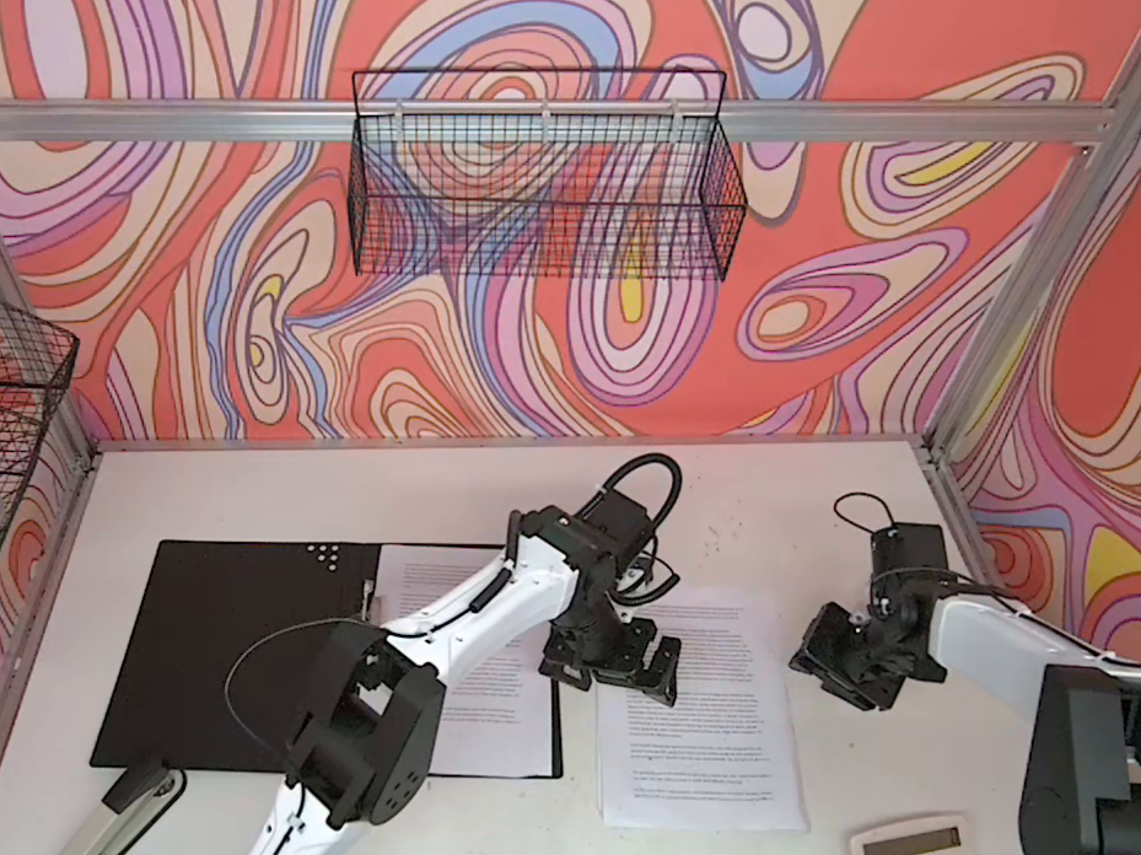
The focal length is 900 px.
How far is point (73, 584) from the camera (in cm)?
109.1
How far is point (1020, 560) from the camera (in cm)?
112.1
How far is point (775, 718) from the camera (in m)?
0.981
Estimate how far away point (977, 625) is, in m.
0.655
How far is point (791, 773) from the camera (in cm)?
93.2
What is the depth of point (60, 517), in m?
1.214
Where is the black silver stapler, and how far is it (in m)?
(101, 845), 0.846 m
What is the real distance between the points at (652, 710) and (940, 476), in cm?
61.2
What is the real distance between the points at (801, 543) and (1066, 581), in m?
0.287
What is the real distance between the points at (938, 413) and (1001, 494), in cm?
15.6
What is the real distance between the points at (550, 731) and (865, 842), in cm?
31.5
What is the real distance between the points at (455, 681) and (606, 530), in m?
0.268
